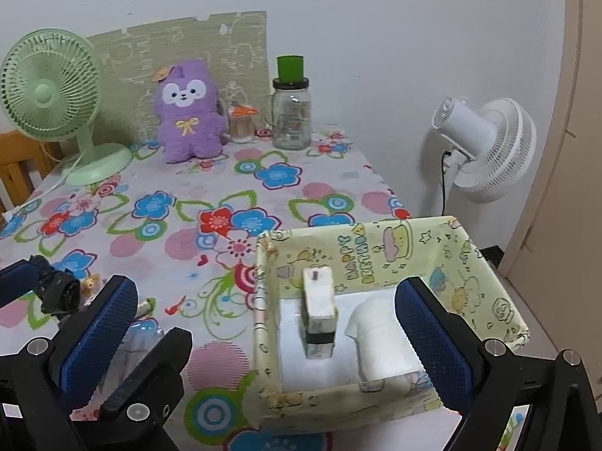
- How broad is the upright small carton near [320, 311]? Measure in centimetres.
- 2.7 cm
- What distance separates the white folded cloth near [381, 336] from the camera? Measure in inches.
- 9.3 in
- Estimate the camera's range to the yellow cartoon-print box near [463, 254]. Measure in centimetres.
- 24.3 cm
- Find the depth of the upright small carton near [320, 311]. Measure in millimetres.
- 222 mm
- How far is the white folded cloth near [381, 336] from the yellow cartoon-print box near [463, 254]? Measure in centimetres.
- 10.5 cm
